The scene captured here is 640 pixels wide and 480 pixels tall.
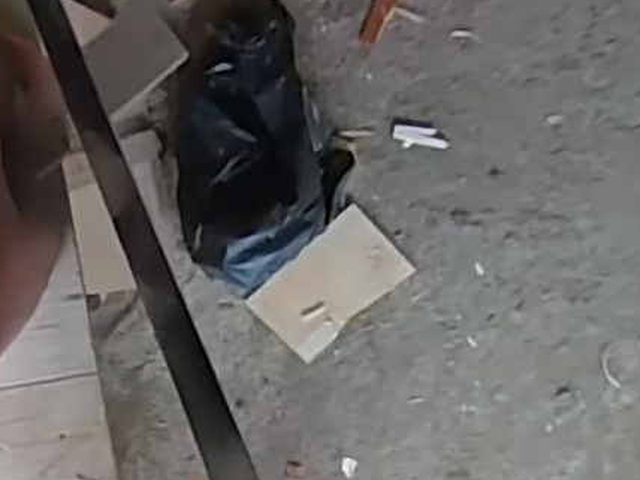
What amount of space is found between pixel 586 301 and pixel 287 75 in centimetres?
46.4

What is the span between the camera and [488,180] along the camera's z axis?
3.903ft

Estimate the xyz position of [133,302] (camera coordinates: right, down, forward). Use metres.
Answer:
(-0.230, 0.077, 1.108)

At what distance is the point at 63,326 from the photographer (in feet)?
1.184

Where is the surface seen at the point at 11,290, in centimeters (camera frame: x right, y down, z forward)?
(-11.4, 1.8, 32.6)

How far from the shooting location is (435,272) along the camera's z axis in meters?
1.176

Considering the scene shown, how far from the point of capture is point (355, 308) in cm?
115.8

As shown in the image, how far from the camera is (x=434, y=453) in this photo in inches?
46.32

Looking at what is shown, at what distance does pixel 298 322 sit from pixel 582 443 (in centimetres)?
38.2

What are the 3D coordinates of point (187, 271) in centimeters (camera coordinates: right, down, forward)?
(-16.6, 3.9, 112.7)

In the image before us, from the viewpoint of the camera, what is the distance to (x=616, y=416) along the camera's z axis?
119.5 cm

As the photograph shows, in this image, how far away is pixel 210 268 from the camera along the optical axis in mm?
1126

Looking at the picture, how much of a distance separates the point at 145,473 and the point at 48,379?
80.3cm

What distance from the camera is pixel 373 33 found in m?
1.179

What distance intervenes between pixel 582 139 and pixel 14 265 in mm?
984

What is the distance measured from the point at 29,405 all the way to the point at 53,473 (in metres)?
0.030

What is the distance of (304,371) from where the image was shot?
1.151 m
